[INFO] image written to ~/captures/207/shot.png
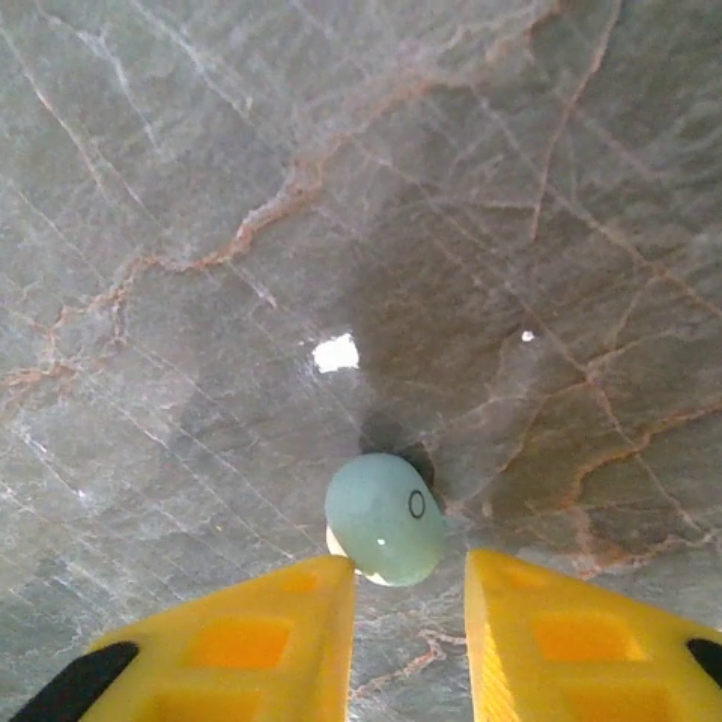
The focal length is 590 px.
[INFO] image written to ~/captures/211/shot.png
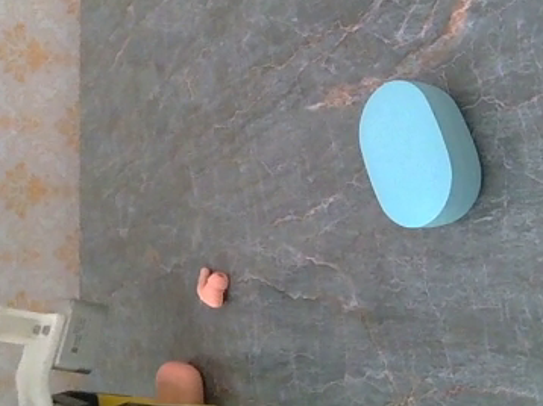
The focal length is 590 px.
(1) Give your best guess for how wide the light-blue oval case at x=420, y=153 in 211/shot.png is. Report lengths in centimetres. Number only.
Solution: 5
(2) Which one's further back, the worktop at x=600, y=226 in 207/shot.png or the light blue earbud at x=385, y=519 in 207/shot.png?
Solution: light blue earbud
